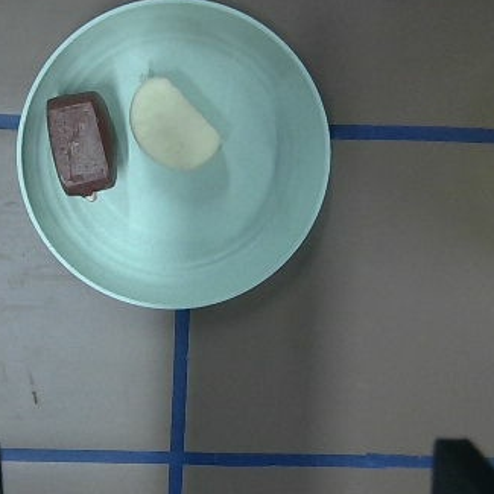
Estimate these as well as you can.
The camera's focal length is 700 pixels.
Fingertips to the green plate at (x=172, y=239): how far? approximately 0.320 meters
